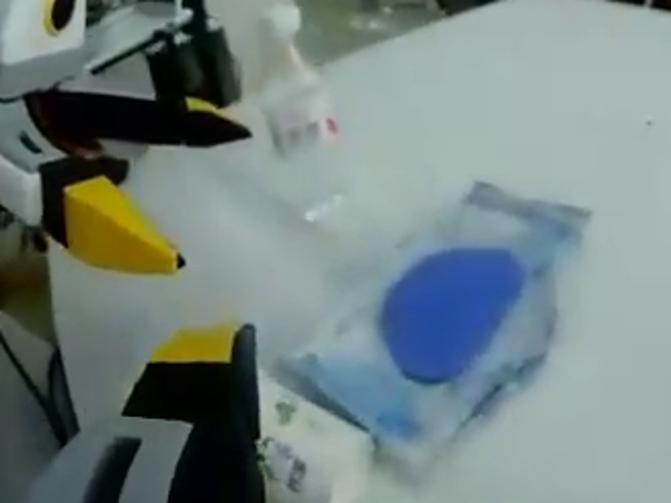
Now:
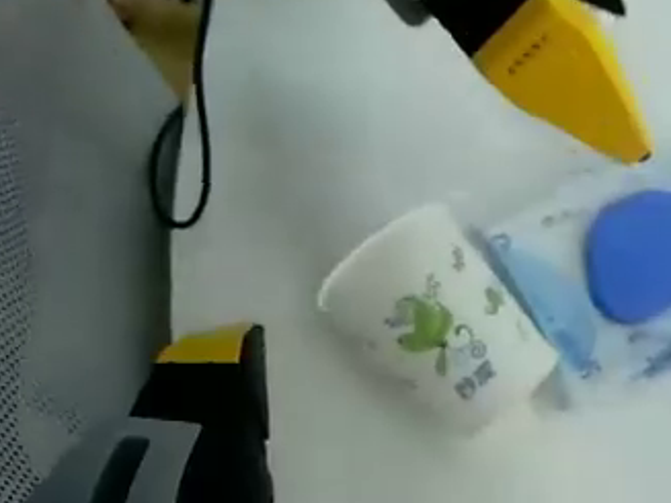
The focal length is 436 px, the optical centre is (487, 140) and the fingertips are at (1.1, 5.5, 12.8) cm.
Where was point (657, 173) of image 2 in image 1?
[427, 239]
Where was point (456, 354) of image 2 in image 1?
[274, 461]
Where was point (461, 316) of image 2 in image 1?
[265, 432]
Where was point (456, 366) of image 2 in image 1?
[279, 469]
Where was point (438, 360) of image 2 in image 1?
[265, 469]
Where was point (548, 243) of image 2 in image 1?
[349, 343]
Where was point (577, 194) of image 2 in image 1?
[362, 292]
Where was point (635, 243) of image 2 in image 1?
[426, 309]
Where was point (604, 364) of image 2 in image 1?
[428, 424]
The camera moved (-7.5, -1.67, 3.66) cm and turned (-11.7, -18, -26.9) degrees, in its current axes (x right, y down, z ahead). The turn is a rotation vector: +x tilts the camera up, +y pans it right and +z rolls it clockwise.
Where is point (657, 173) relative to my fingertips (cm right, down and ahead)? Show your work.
Same point in image 1: (427, 239)
Lens distortion: too large to triangulate
Depth ≈ 28.5 cm
Right of the camera ≈ 11.7 cm
Down from the camera ≈ 2.3 cm
From the fingertips = (right, down, depth) − fingertips = (11.7, 2.3, 28.5) − (1.1, 5.5, 12.8) = (10.6, -3.2, 15.7) cm
Would closing now pinch that exact spot? no
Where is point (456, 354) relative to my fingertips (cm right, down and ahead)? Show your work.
Same point in image 1: (274, 461)
Lens distortion: too large to triangulate
Depth ≈ 13.9 cm
Right of the camera ≈ -1.1 cm
Down from the camera ≈ 7.4 cm
From the fingertips = (right, down, depth) − fingertips = (-1.1, 7.4, 13.9) − (1.1, 5.5, 12.8) = (-2.2, 1.9, 1.1) cm
Would closing now pinch that exact spot? no
